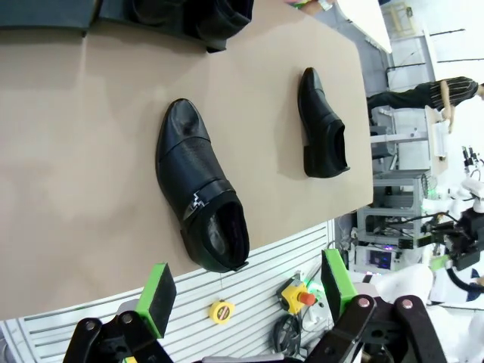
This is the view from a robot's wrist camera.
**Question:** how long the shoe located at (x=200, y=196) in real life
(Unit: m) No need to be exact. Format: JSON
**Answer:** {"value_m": 0.25}

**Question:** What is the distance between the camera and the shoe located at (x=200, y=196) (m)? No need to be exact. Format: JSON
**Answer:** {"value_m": 0.37}

